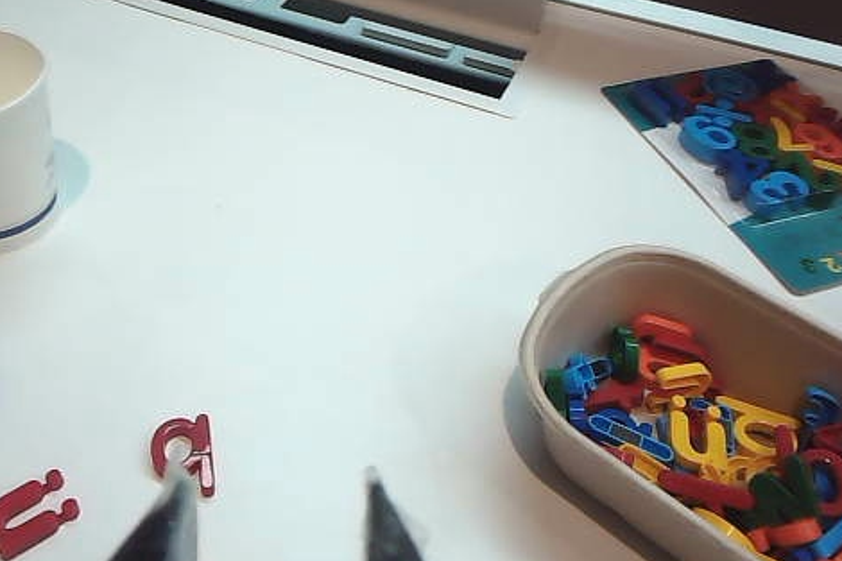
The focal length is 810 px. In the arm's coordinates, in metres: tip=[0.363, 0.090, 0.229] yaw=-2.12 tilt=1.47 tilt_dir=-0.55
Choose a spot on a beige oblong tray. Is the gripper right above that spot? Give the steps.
Beige oblong tray: at (556, 352)
Spot straight below the gripper: below the picture
Gap right in the picture ~ 0.095 m
Gap up in the picture ~ 0.166 m
Picture right, in the arm's axes = (cos(yaw), sin(yaw)) = (cos(-2.12), sin(-2.12)) = (-0.522, -0.853)
Picture up, in the arm's axes = (-sin(yaw), cos(yaw)) = (0.853, -0.522)
Move = gap right * picture right + gap up * picture up = 0.095 * (-0.522, -0.853) + 0.166 * (0.853, -0.522) = (0.092, -0.168) m
Target = tip + move = (0.363, 0.090) + (0.092, -0.168) = (0.455, -0.078) m
Length of the move = sqrt(0.092**2 + (-0.168)**2) = 0.192 m
Lined up (within 0.02 m)? 0.192 >= 0.02, so no
